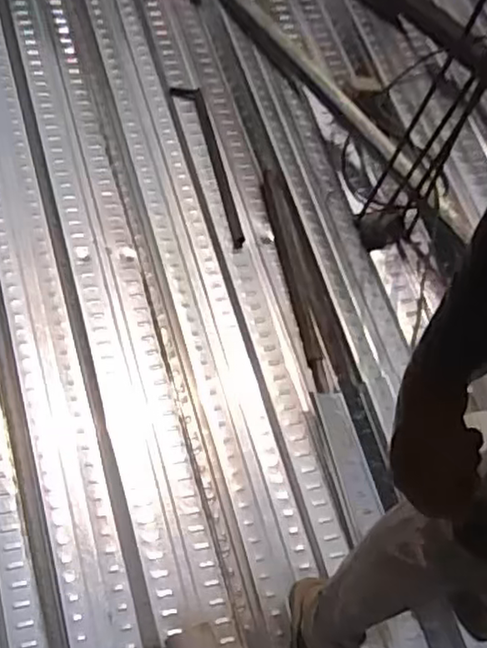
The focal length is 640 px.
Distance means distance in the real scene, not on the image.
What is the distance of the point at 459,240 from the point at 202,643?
1.03m

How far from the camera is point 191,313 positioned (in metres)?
1.30

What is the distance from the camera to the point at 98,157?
1.54 meters

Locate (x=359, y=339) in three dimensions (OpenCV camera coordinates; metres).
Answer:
(0.232, 0.046, 1.371)

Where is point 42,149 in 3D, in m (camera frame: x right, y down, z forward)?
(-0.445, -0.362, 1.504)

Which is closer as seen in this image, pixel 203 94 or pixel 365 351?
pixel 365 351

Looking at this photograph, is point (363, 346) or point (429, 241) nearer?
point (363, 346)

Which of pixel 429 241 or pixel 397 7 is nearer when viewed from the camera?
pixel 429 241

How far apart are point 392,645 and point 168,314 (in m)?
0.77

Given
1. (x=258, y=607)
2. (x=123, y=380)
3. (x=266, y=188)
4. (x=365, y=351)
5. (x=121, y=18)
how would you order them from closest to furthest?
(x=258, y=607), (x=123, y=380), (x=365, y=351), (x=266, y=188), (x=121, y=18)

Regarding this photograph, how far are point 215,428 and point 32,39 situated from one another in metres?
1.11

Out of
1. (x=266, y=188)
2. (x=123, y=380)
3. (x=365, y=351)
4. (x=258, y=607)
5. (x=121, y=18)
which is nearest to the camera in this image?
(x=258, y=607)

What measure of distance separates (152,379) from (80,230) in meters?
0.39

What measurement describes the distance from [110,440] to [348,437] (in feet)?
1.54

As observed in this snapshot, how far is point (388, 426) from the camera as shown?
128.5 centimetres

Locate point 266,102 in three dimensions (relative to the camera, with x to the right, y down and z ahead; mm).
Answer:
(41, -485, 1691)

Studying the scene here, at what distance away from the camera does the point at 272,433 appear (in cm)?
117.3

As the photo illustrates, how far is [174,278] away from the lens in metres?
1.34

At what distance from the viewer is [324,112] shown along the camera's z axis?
1.73 metres

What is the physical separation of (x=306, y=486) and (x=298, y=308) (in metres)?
0.40

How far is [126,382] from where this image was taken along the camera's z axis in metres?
1.21

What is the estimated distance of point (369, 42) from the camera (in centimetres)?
188.7

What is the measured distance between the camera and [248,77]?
5.737 ft
